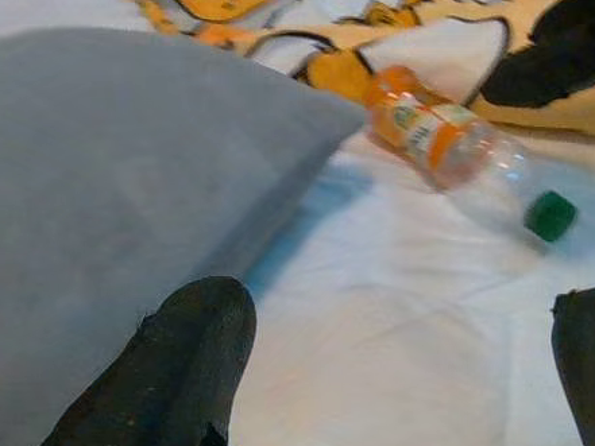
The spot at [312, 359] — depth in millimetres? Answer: 296 mm
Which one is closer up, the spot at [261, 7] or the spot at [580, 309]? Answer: The spot at [580, 309]
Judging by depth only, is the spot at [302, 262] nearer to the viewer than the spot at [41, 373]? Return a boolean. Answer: False
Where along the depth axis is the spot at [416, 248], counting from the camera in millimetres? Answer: 345 mm
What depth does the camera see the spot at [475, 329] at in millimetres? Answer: 304 mm
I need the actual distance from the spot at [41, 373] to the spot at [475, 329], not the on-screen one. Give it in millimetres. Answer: 217 mm
